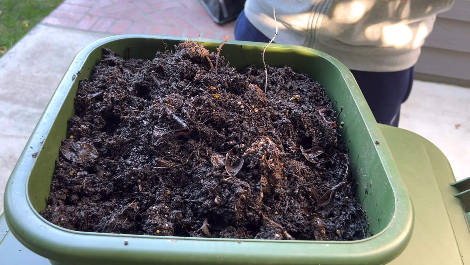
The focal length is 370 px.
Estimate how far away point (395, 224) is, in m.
0.343
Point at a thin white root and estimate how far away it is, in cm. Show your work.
Location: (266, 47)
Edge pixels: (264, 93), (273, 6)
Apparent size = sqrt((273 - 264)^2 + (93 - 6)^2) = 87 px
Physical size ≈ 13.8 cm
Depth = focal length * physical size / apparent size = 370 * 13.8 / 87 = 58.7 cm
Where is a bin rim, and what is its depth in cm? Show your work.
Location: (168, 246)
Edge pixels: (4, 195), (413, 215)
Apparent size = sqrt((413 - 4)^2 + (215 - 195)^2) = 409 px
Physical size ≈ 35.9 cm
Depth = focal length * physical size / apparent size = 370 * 35.9 / 409 = 32.5 cm
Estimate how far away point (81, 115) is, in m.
0.473
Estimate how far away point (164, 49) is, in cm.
56.6
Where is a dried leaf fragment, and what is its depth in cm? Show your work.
Location: (79, 152)
Edge pixels: (59, 149), (97, 153)
Apparent size = sqrt((97 - 59)^2 + (153 - 149)^2) = 38 px
Physical size ≈ 4.5 cm
Depth = focal length * physical size / apparent size = 370 * 4.5 / 38 = 43.8 cm
